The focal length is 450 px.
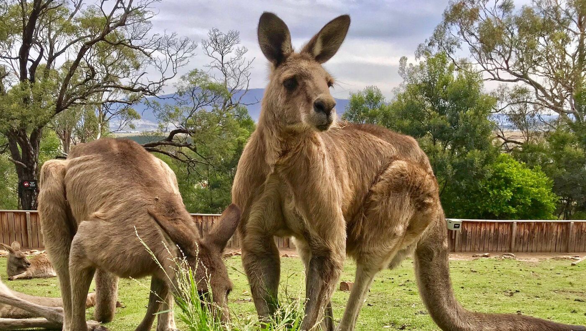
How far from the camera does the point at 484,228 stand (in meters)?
14.8

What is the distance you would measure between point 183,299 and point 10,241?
1499 cm

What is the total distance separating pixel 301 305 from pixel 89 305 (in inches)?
172

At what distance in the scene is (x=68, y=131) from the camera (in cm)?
2930

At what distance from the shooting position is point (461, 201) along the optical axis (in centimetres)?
2169

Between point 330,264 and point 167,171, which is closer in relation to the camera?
point 330,264

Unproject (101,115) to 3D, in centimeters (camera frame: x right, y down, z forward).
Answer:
(-1239, -324, 2916)

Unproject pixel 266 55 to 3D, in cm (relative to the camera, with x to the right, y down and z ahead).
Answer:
(-23, -93, 383)

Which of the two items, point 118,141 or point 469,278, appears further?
point 469,278

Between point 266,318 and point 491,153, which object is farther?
point 491,153

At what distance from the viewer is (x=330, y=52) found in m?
3.99

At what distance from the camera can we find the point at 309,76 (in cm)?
354

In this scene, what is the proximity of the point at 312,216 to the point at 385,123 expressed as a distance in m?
21.7

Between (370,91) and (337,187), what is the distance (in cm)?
2340

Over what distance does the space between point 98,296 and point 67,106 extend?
17731mm

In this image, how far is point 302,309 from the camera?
2621 millimetres

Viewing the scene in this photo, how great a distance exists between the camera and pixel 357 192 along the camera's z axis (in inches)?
164

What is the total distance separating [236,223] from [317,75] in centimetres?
133

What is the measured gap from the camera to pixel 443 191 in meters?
22.5

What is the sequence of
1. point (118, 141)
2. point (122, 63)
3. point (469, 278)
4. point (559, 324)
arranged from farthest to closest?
point (122, 63) > point (469, 278) > point (118, 141) > point (559, 324)

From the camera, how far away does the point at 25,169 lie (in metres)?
21.4

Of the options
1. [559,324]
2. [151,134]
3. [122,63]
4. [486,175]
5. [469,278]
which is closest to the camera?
[559,324]

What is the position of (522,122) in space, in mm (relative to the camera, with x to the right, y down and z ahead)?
(18743, -3492, 36938)
